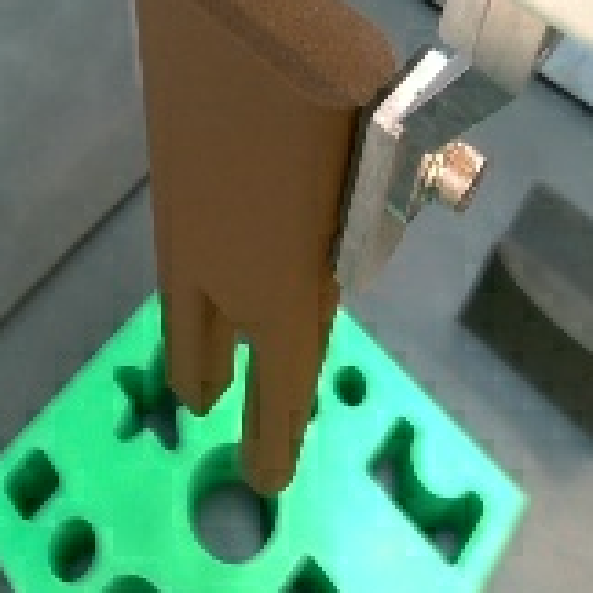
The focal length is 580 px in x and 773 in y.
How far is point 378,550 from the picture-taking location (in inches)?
13.07

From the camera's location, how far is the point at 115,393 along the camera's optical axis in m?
0.34

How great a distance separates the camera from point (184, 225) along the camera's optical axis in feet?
0.56

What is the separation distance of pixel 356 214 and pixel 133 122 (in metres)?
0.39

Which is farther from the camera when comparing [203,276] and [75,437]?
[75,437]

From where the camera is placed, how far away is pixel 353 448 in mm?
355

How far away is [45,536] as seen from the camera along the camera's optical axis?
30.8 cm

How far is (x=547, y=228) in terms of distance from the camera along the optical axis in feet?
1.58

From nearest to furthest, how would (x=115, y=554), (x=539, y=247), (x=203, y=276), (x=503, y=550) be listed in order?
(x=203, y=276), (x=115, y=554), (x=503, y=550), (x=539, y=247)

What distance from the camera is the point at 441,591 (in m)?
0.33

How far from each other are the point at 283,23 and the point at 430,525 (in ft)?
1.00

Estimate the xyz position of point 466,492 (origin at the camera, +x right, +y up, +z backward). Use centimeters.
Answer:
(9.8, -8.5, -35.3)

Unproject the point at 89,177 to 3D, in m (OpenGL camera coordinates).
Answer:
(-0.171, 0.074, -0.454)

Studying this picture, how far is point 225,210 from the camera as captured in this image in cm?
15.2

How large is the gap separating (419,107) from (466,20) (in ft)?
0.05

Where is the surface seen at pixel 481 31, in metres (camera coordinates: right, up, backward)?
(0.030, 0.033, -0.099)

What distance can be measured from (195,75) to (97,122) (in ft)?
1.17

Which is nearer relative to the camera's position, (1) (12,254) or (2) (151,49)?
(2) (151,49)

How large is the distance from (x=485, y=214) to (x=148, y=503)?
0.34 metres

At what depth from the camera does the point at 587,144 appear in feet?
1.82

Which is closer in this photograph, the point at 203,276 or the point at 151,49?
the point at 151,49

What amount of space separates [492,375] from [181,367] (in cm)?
28.3

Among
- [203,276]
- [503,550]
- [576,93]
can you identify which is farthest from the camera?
[576,93]
